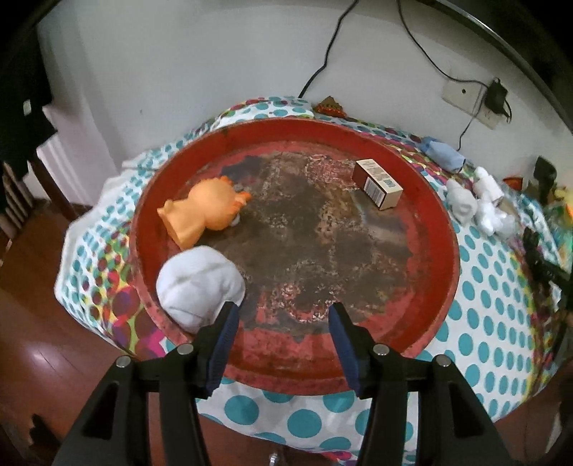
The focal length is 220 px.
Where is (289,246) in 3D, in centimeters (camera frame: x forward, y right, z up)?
(20.3, 0.6, 0.2)

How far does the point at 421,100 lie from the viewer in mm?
311

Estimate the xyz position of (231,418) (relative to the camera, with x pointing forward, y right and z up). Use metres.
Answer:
(0.120, -0.037, -0.122)

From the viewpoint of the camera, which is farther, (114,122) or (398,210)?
(114,122)

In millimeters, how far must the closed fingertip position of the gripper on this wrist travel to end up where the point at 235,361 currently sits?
60

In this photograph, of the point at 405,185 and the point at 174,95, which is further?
the point at 174,95

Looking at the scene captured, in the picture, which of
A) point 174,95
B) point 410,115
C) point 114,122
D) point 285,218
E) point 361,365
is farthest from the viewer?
point 114,122

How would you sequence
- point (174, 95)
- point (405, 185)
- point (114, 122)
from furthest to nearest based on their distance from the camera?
1. point (114, 122)
2. point (174, 95)
3. point (405, 185)

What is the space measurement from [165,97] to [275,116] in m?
0.340

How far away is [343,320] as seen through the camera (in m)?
0.097

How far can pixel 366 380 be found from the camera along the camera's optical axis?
6.4 cm

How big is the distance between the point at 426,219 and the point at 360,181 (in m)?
0.095

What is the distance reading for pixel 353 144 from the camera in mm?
281

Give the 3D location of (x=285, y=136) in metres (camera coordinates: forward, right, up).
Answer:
(0.296, 0.004, 0.164)

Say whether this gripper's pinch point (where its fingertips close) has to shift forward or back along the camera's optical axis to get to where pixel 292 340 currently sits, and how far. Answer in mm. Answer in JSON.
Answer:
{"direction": "forward", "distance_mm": 25}

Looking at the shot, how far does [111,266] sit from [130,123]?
0.479m

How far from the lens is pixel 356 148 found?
282 mm

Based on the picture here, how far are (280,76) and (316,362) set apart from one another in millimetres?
479

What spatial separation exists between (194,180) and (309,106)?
270 mm

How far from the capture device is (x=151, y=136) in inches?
20.15

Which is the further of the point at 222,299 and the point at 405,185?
the point at 405,185

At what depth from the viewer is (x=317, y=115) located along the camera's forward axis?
0.375m

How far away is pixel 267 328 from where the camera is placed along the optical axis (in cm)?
16.0

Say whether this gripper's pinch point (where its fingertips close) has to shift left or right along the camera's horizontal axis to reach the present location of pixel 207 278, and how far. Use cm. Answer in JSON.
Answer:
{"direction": "left", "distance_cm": 4.8}

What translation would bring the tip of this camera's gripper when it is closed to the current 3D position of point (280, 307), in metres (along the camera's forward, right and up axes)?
(0.040, -0.002, -0.012)

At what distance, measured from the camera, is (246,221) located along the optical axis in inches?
8.54

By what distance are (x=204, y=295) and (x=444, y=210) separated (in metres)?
0.249
